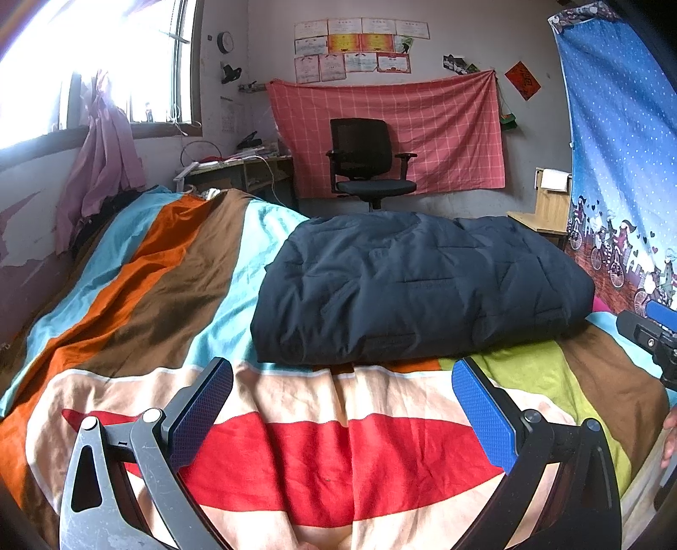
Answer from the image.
**Question:** What is the depth value of pixel (367, 433) (centimetres)? A rough figure will do. Number only.
**Answer:** 23

**Question:** What is the depth value of pixel (290, 115) (centimetres)? A rough figure will do. Number only.
**Answer:** 170

**Question:** What is the depth value of pixel (473, 94) (centimetres)? A rough figure will do. Number only.
**Answer:** 154

**Question:** What is the depth value of pixel (444, 335) (centimetres)? A rough figure will do. Number only.
**Answer:** 28

**Question:** What is the depth value of pixel (320, 343) (centimetres)? A rough figure will do. Number only.
**Answer:** 30

